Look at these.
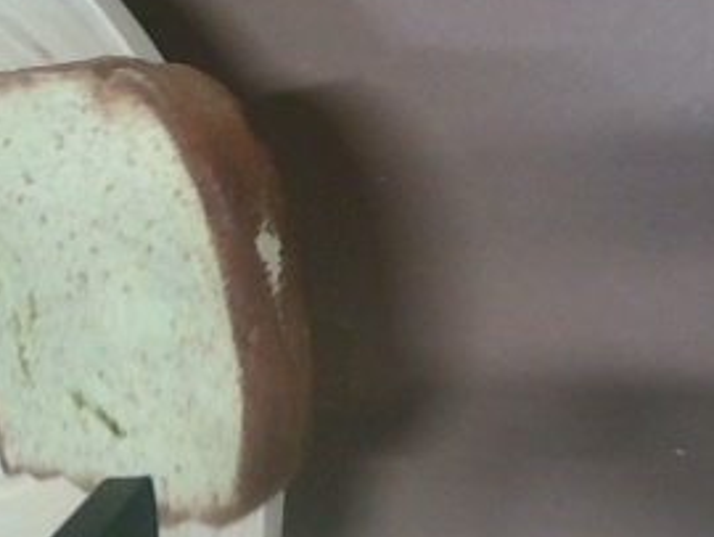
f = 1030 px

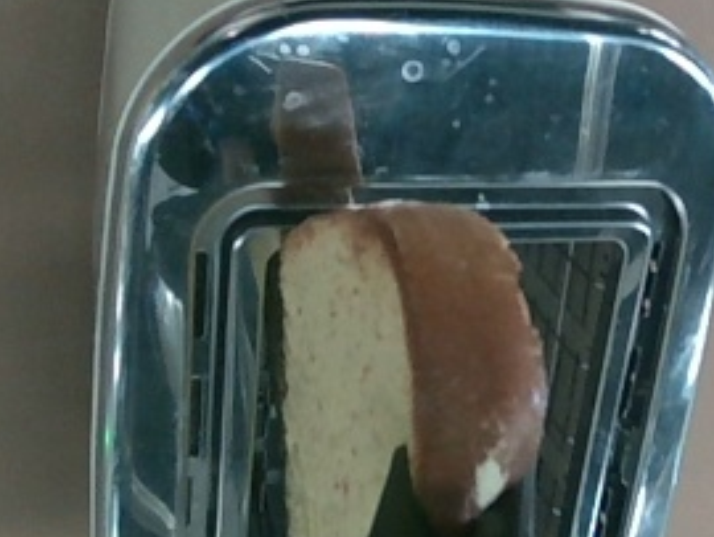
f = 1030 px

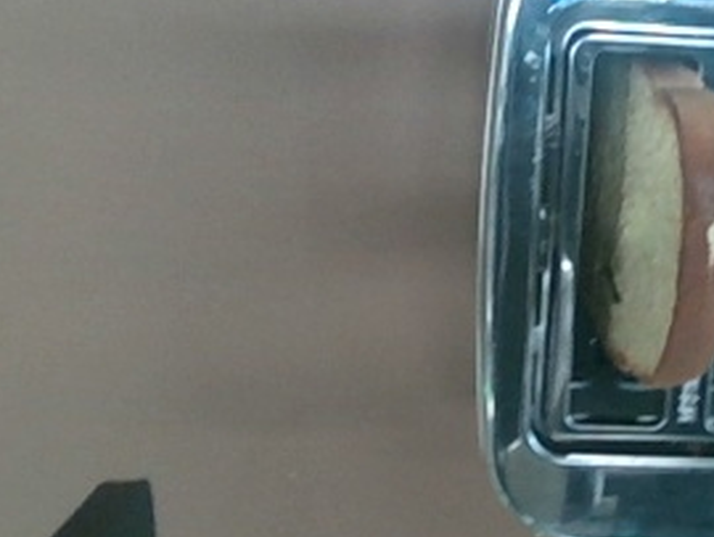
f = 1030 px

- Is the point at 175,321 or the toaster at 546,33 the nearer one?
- The toaster at 546,33
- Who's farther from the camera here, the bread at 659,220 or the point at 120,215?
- The point at 120,215
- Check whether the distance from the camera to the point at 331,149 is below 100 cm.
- Yes
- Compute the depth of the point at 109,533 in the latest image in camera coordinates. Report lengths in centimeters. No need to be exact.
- Roughly 15 cm
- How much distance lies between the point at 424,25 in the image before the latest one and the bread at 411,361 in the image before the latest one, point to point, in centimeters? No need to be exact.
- Roughly 10 cm
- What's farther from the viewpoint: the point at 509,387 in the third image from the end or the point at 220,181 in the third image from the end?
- The point at 509,387 in the third image from the end
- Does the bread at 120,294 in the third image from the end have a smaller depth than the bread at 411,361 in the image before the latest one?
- No
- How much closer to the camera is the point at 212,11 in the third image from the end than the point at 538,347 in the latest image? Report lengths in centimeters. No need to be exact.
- 8 cm
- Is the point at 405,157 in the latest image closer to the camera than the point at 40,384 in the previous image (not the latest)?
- No
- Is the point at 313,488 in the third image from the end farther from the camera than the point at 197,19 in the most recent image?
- No
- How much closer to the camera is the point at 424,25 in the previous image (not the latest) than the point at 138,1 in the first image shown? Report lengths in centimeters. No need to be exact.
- 8 cm
